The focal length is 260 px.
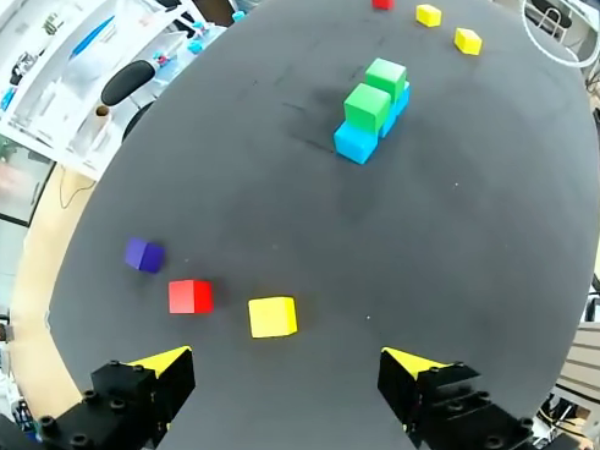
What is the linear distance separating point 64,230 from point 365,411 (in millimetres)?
2419

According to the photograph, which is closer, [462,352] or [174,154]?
[462,352]

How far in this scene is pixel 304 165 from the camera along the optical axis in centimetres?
25.1

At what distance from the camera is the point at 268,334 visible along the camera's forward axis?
18.1cm

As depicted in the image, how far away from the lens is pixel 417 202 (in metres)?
0.216

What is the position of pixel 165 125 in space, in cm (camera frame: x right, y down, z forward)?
(-19.4, -15.4, 32.5)

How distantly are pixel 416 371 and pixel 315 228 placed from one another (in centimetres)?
16.6

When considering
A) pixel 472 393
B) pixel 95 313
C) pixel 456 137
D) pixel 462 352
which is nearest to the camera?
pixel 472 393

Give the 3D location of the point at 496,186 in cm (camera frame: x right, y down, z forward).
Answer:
(19.8, -4.6, 20.2)

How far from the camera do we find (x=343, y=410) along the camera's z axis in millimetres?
176

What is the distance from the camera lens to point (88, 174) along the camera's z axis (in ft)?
3.571

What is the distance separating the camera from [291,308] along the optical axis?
0.205 metres

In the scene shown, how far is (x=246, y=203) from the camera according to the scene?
25.3 centimetres

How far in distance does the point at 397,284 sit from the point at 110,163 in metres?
0.449

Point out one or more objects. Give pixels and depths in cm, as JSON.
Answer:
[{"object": "red cube", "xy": [190, 297], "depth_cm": 20.5}, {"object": "yellow cube", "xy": [273, 316], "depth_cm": 18.5}, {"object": "purple cube", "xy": [144, 256], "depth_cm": 23.4}]

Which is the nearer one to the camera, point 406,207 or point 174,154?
point 406,207

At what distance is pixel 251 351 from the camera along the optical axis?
209 millimetres

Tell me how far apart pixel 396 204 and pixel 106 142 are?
1523mm
